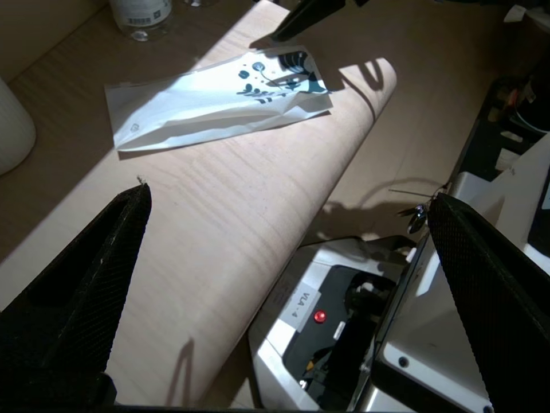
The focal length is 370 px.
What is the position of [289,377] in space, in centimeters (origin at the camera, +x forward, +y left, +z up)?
(74.7, -2.7, -34.6)

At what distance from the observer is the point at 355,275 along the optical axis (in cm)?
91.0

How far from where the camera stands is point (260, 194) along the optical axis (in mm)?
378

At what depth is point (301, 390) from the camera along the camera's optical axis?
73.8cm

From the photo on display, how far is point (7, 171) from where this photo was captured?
35.8cm

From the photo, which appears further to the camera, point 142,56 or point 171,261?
point 142,56

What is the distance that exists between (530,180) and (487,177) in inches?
10.74

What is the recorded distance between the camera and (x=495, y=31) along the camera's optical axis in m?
1.560

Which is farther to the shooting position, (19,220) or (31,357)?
(19,220)

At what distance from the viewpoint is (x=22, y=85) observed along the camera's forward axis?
1.324ft

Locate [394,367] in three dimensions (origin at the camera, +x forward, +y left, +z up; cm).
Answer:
(40.5, -12.9, -17.4)

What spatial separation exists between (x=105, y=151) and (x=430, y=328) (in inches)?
14.13

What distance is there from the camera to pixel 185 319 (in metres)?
0.315

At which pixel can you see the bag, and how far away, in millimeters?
[220, 100], 421 millimeters

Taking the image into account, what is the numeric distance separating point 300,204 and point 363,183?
88.9 cm

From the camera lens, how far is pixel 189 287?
1.075ft

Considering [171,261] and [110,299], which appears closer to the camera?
[110,299]

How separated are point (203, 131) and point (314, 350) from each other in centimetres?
61.1
